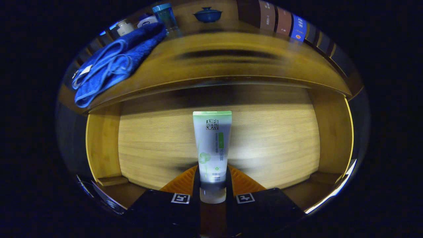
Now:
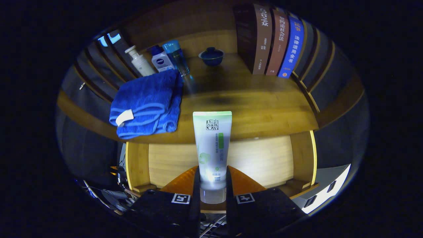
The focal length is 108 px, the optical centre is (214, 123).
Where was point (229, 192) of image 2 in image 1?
on the gripper
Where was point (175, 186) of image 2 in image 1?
on the gripper
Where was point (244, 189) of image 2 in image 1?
on the gripper
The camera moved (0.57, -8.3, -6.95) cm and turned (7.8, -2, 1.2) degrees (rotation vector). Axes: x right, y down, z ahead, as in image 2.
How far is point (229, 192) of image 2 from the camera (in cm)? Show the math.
Match in image 1: it moves with the camera, so can't triangulate
Depth by eye ≈ 7.3 cm
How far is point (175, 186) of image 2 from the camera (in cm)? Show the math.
Match in image 1: it moves with the camera, so can't triangulate
Depth by eye ≈ 7.9 cm
